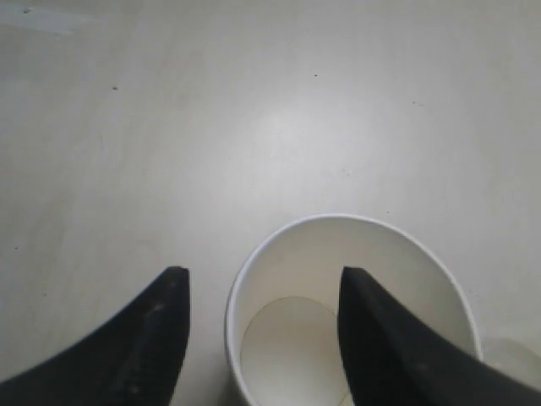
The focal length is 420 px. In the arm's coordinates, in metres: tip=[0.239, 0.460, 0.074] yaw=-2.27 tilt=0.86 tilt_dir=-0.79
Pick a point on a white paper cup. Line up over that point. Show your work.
White paper cup: at (296, 338)
Going straight down, the gripper lands at: (242, 339)
Error right in the picture ≈ 0.025 m
Error up in the picture ≈ 0.001 m
Picture right, in the arm's axes = (cos(yaw), sin(yaw)) = (cos(-2.27), sin(-2.27)) = (-0.644, -0.765)
Picture up, in the arm's axes = (-sin(yaw), cos(yaw)) = (0.765, -0.644)
Move = error right × picture right + error up × picture up = 0.025 × (-0.644, -0.765) + 0.001 × (0.765, -0.644) = (-0.015, -0.020) m
New position = tip + move = (0.239, 0.460) + (-0.015, -0.020) = (0.224, 0.440) m
Length of the move = √((-0.015)² + (-0.020)²) = 0.025 m
Lined up before the move (within 0.02 m)? 0.025 ≥ 0.02, so no
